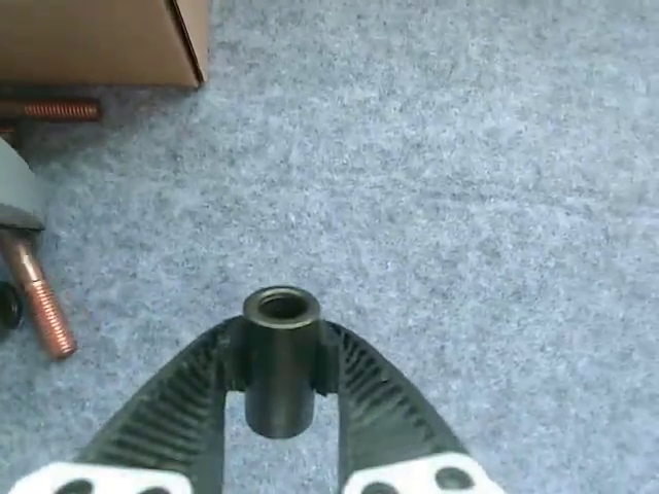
What's the depth to the black sleeve @ (280, 355) in inches? Format: JSON

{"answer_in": 4.3}

Is the point at (284, 321) more than 7.1 inches from where the picture was taken? Format: JSON

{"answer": false}

In terms of depth, which comes first from the camera: the point at (390, 467) or the point at (137, 340)? Format: JSON

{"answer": "point at (390, 467)"}

Please tell me the depth of the point at (653, 328) as seen from the camera. Report lengths in inches. Format: JSON

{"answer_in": 7.5}

how far between the point at (554, 341) and the black sleeve @ (280, 355)
Report lengths in inches. Format: JSON

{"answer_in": 5.1}

Can you tell how far the point at (150, 394) is from the camera in inches? Format: JSON

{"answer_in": 3.6}

Depth estimate for the point at (218, 244), please. Report lengths in inches. Format: JSON

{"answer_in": 7.3}

Depth of the point at (554, 341) from the viewer in inches? Format: JSON

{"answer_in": 7.4}

